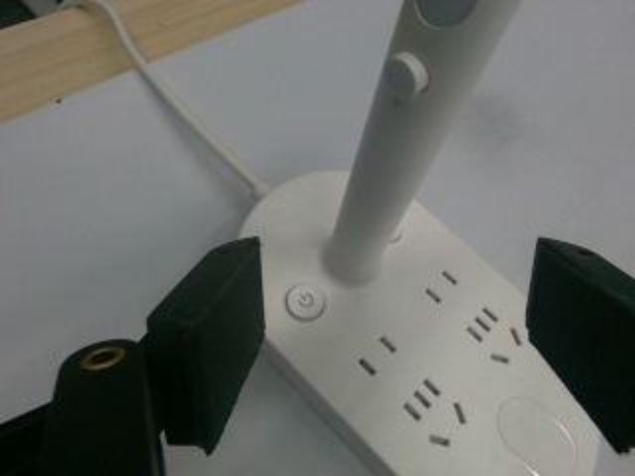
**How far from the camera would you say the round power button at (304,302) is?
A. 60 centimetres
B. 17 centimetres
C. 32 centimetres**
B. 17 centimetres

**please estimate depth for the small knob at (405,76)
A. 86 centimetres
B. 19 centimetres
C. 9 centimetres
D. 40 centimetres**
C. 9 centimetres

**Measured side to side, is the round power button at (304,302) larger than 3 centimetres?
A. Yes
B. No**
B. No

